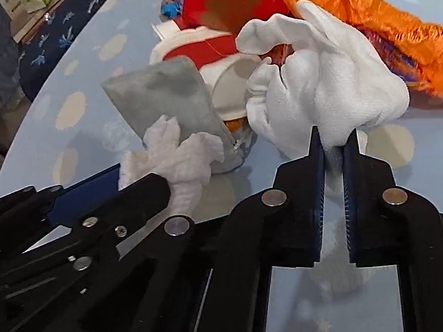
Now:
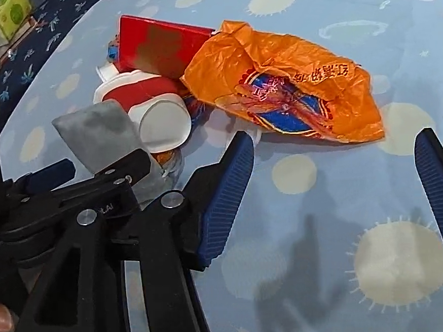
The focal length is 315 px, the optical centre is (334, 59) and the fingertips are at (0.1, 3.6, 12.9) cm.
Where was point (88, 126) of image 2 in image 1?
[150, 89]
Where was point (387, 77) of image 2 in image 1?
out of view
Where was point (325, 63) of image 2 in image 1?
[421, 24]
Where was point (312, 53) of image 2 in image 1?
[402, 15]
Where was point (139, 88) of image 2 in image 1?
[208, 46]
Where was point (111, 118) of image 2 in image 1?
[180, 79]
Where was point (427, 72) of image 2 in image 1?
out of view
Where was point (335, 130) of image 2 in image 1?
[437, 92]
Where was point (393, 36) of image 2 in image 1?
out of view
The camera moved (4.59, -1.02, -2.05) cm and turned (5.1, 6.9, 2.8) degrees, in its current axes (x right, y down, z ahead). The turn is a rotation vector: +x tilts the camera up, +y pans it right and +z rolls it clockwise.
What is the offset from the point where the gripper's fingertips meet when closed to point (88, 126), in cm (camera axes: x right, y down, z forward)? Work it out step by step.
Same point in image 1: (150, 89)
Lens distortion: too large to triangulate
Depth ≈ 17.0 cm
Right of the camera ≈ -17.6 cm
Down from the camera ≈ 4.8 cm
From the fingertips = (right, down, depth) - fingertips = (-17.6, 4.8, 17.0) - (0.1, 3.6, 12.9) = (-17.7, 1.2, 4.1) cm
Between the fingers? no
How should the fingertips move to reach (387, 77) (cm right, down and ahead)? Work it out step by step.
Same point in image 1: out of view, so can't triangulate
Depth ≈ 28.5 cm
Right of the camera = (x - centre x) · depth / focal length = (387 - 334) · 28.5 / 315 = 4.8 cm
Down from the camera = (y - centre y) · depth / focal length = (77 - 59) · 28.5 / 315 = 1.6 cm
From the fingertips = (right, down, depth) - fingertips = (4.8, 1.6, 28.5) - (0.1, 3.6, 12.9) = (4.7, -2.0, 15.6) cm
Between the fingers? no
